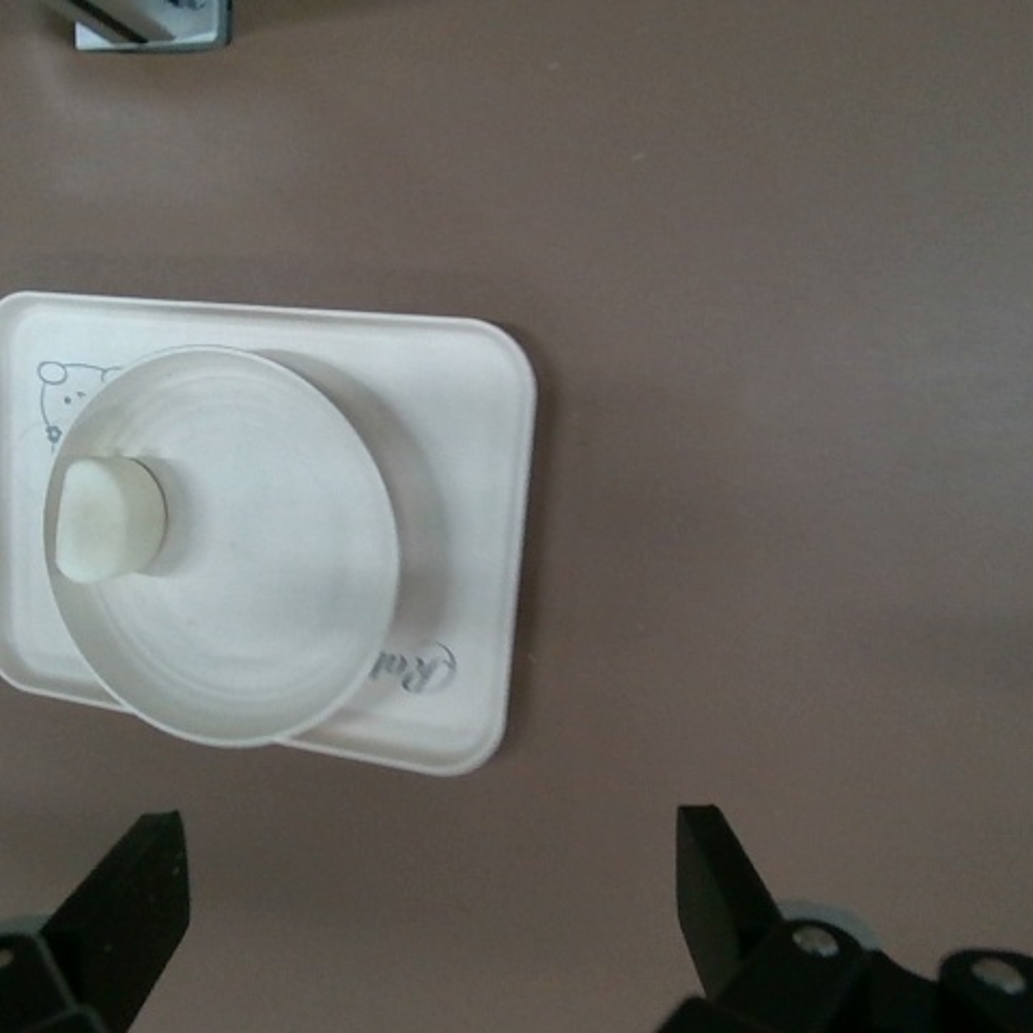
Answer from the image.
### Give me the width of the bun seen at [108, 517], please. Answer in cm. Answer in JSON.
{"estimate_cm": 5}

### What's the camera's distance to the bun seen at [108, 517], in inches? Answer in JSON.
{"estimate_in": 17}

